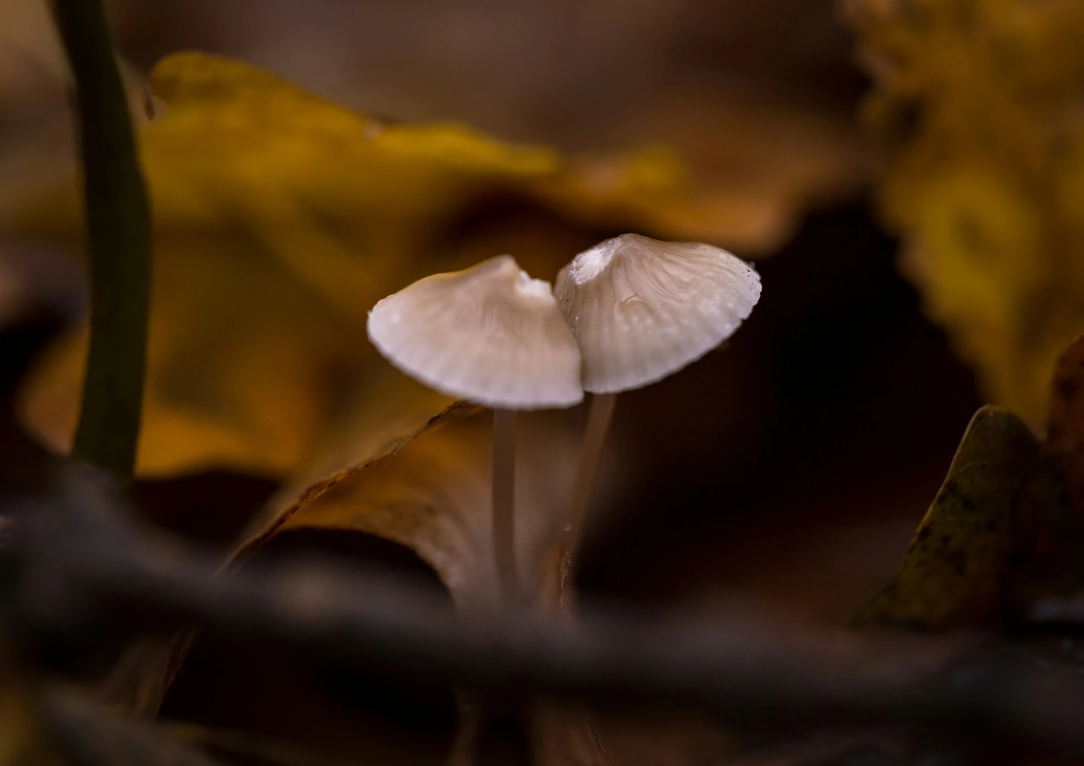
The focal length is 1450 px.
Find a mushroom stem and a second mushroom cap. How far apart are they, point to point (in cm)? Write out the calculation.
Mushroom stem: pixel (504, 502), depth ≈ 8.7 cm
Second mushroom cap: pixel (651, 306), depth ≈ 8.1 cm
Gap in the image plane ≈ 1.4 cm
Depth gap = 8.7 - 8.1 = 0.6 cm
Straight-line distance = √(gap in the image plane² + depth gap²) = √(1.4² + 0.6²) = 1.5 cm
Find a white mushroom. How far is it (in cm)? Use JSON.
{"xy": [485, 359], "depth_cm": 7.8}
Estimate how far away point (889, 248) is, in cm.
12.5
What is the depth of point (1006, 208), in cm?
11.4
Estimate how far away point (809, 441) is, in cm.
11.4
